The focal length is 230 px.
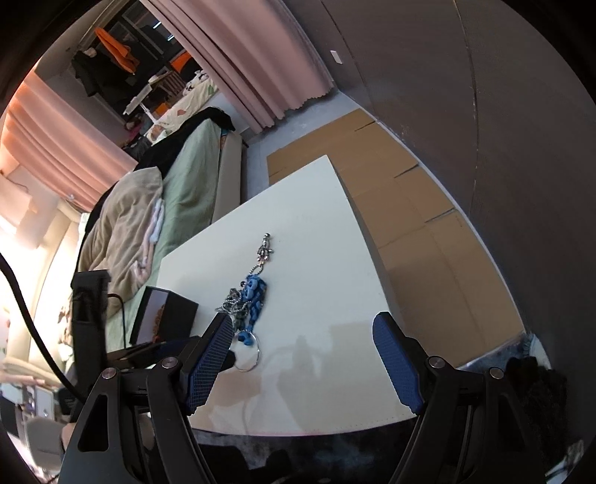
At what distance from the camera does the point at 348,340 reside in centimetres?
19.9

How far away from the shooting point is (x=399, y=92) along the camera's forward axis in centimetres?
59.2

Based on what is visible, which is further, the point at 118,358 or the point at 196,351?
the point at 118,358

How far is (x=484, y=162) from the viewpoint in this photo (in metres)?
0.367

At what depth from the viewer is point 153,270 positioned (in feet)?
1.648

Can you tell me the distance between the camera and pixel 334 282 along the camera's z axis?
0.236m

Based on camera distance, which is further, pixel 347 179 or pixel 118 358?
pixel 347 179

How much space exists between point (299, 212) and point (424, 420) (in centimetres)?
29.0

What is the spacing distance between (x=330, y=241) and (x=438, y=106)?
0.525m

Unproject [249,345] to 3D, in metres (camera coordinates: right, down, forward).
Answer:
(-0.062, 0.106, 0.254)

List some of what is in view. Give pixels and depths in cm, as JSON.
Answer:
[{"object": "green bed", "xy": [186, 168], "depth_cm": 78.5}]

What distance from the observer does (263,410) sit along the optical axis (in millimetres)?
203

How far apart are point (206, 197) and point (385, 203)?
66.7cm

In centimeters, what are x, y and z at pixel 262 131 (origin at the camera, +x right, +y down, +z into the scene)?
(-30.7, -99.1, 162.6)

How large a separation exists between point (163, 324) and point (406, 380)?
1.058ft

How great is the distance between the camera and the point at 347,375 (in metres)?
0.183

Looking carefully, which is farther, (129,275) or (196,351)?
(129,275)

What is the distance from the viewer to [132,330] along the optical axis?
310 mm
